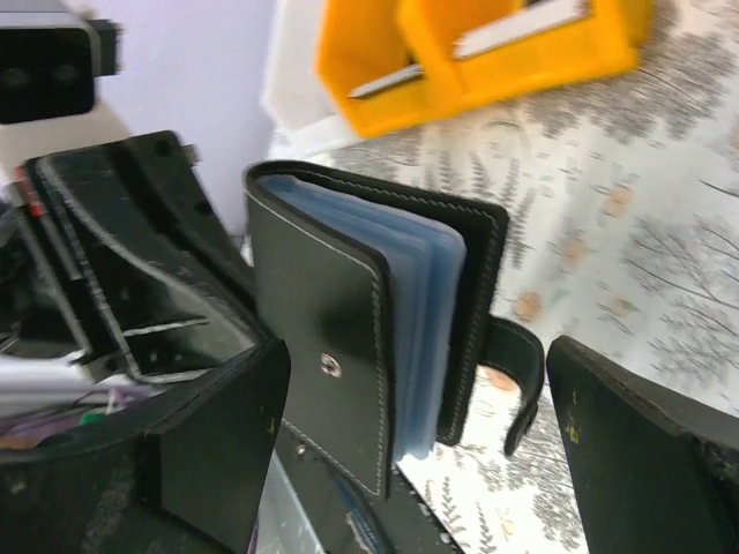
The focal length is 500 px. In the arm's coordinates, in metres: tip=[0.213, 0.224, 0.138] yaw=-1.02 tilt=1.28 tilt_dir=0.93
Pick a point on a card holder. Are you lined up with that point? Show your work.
Card holder: pixel (328, 285)
Where the gripper would land if lowered straight down: (417, 343)
Error right in the image ≈ -0.003 m
Error up in the image ≈ 0.015 m
Image right, in the arm's axes = (cos(yaw), sin(yaw)) = (cos(-1.02), sin(-1.02)) = (0.523, -0.852)
Image up, in the arm's axes = (-sin(yaw), cos(yaw)) = (0.852, 0.523)
Move = error right × image right + error up × image up = -0.003 × (0.523, -0.852) + 0.015 × (0.852, 0.523) = (0.011, 0.010) m
Goal = tip + move = (0.213, 0.224) + (0.011, 0.010) = (0.224, 0.234) m
Length of the move = √(0.011² + 0.010²) = 0.015 m
Lined up (within 0.02 m)? 0.015 < 0.02, so yes
